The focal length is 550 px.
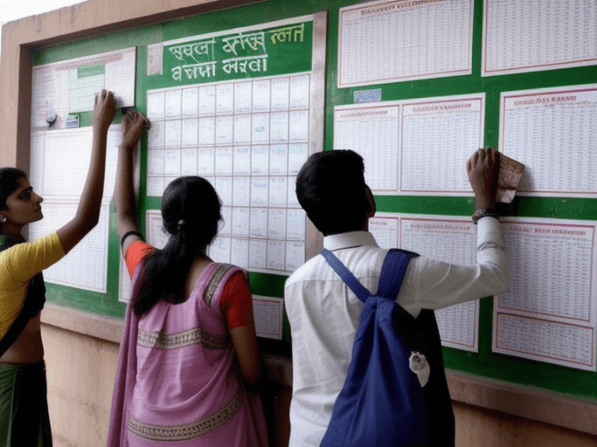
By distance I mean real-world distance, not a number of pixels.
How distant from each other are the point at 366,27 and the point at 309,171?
75 cm

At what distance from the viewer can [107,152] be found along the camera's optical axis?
2.47 meters

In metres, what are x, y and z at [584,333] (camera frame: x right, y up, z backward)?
(0.72, -0.28, -1.39)

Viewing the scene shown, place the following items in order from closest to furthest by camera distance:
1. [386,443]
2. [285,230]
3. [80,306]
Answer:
[386,443], [285,230], [80,306]

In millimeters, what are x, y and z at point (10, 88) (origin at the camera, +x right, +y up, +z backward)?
(-1457, 682, -2772)

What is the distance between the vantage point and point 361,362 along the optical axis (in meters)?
1.16

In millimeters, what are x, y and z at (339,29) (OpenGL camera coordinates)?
(135, 638, -1804)

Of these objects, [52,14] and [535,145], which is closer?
[535,145]

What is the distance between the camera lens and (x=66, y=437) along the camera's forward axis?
2687 millimetres

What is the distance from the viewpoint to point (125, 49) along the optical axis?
94.2 inches

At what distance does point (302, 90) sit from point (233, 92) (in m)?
0.31

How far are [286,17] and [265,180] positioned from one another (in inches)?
22.6

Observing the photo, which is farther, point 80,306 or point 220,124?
point 80,306

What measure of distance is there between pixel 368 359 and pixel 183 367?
2.09ft

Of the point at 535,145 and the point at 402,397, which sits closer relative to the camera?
the point at 402,397

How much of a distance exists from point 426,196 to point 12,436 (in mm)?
1577

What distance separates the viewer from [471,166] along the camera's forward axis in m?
1.49

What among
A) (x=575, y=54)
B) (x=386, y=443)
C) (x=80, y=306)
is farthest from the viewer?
(x=80, y=306)

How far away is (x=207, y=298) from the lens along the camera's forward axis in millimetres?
1537

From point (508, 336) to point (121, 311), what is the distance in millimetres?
1630

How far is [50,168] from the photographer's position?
2692 mm

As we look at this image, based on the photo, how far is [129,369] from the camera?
171cm

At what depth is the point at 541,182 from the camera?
4.77ft
